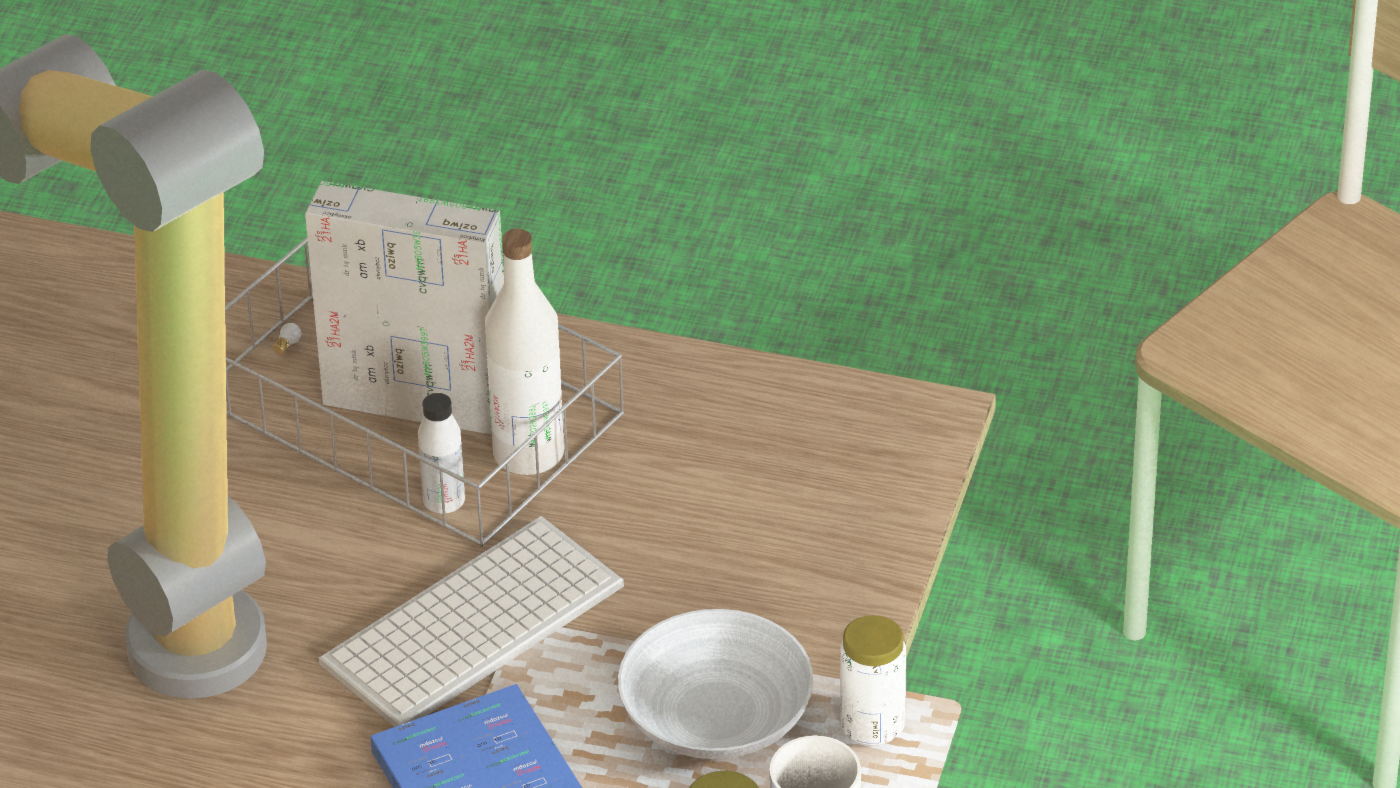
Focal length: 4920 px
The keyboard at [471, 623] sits 5.04 m from the camera.
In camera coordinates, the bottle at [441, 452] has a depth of 5.12 m.
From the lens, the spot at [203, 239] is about 4.56 m away.
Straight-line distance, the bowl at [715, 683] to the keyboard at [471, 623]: 0.26 m.
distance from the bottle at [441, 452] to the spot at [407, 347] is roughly 0.15 m
